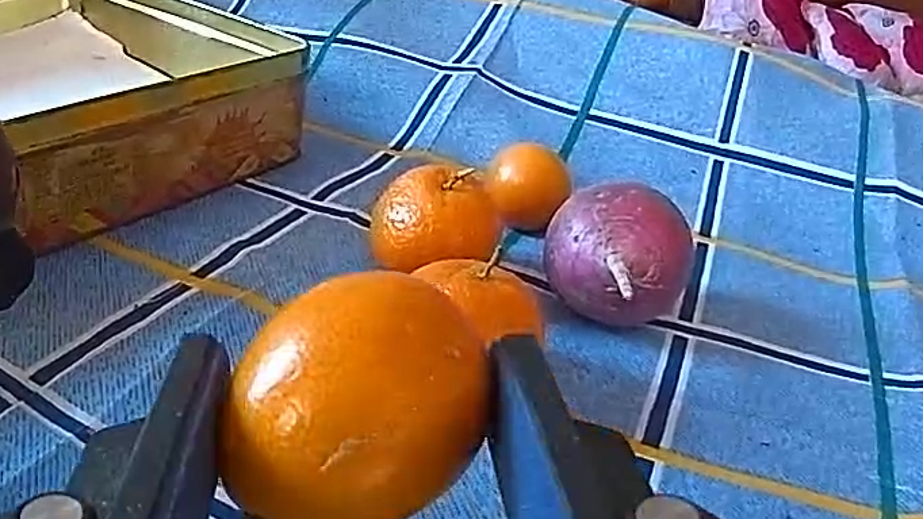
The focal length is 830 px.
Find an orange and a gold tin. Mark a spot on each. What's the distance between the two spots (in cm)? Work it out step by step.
Orange: pixel (359, 398), depth: about 10.2 cm
Gold tin: pixel (104, 160), depth: about 28.4 cm
Gap in the image plane: about 9.2 cm
Depth gap = 28.4 - 10.2 = 18.2 cm
Straight-line distance = sqrt(gap in the image plane^2 + depth gap^2) = sqrt(9.2^2 + 18.2^2) = 20.4 cm
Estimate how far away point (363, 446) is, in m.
0.100
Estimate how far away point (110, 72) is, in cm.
43.1
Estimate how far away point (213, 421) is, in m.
0.105
